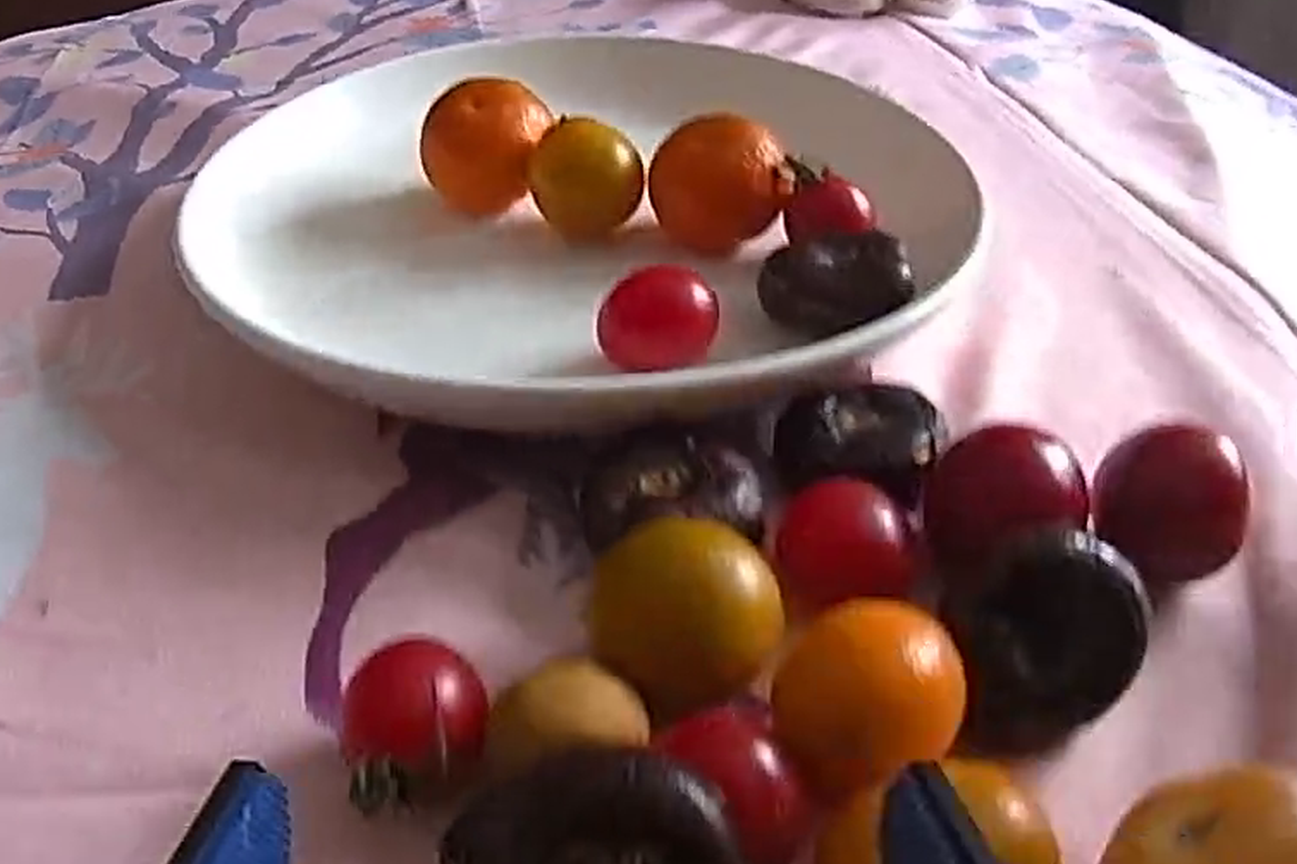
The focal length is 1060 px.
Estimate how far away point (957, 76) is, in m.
0.50
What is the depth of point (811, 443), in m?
0.24
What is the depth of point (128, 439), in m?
0.27
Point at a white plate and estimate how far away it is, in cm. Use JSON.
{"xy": [315, 240], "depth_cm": 34.0}
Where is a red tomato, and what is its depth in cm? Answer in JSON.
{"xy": [659, 317], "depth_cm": 26.6}
